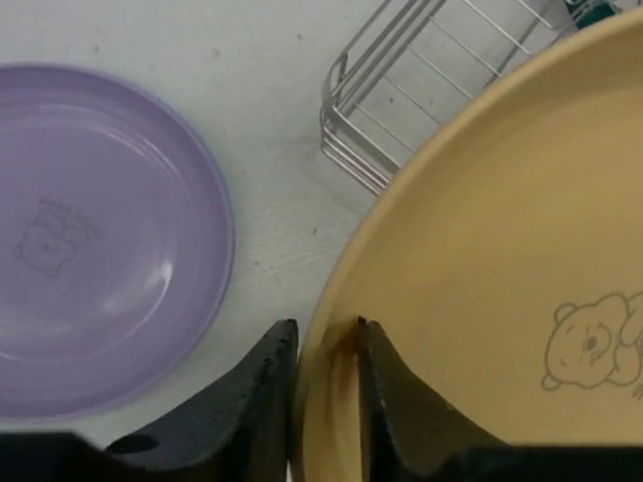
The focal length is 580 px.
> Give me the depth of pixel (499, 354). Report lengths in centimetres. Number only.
15.8
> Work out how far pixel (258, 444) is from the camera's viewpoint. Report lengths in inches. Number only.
3.9
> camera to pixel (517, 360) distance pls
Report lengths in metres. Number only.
0.160
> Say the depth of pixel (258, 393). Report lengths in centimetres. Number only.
9.9
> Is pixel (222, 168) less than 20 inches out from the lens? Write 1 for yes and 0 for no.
1
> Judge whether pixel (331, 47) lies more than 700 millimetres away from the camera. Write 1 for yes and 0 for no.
0
